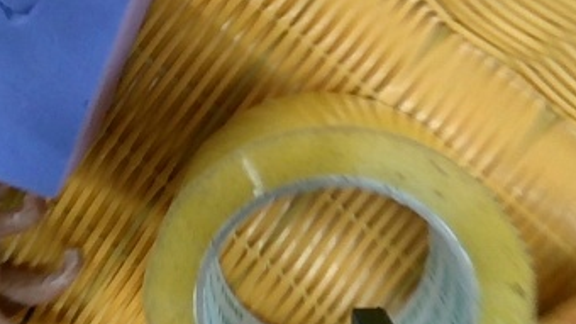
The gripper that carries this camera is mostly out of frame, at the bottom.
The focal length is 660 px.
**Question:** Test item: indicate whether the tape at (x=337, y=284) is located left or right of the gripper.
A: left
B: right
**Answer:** B

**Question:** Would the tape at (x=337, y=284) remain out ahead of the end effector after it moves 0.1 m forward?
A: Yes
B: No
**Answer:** B

